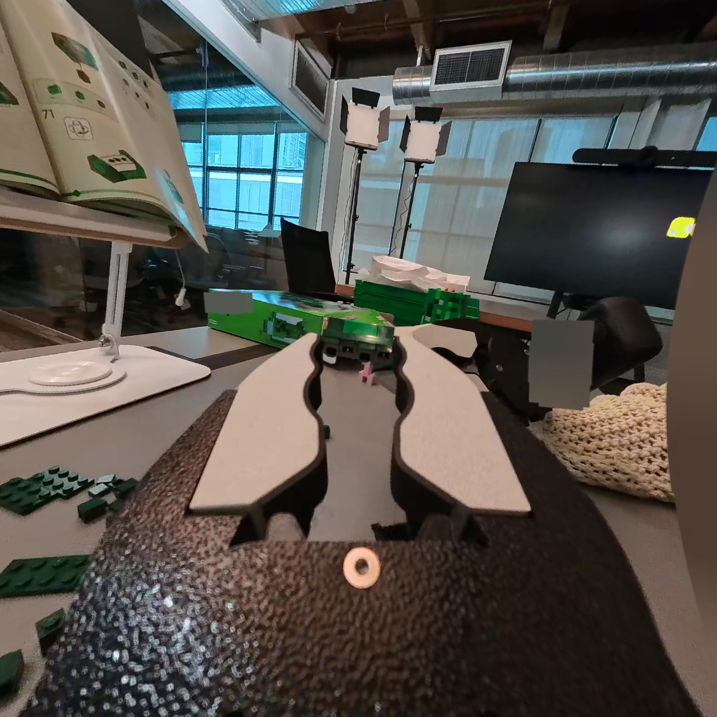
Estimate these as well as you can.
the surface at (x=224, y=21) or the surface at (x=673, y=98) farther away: surface at (x=673, y=98)
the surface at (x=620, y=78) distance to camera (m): 2.62
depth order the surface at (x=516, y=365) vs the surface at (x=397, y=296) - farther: surface at (x=397, y=296)
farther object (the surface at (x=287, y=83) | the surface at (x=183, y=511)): surface at (x=287, y=83)
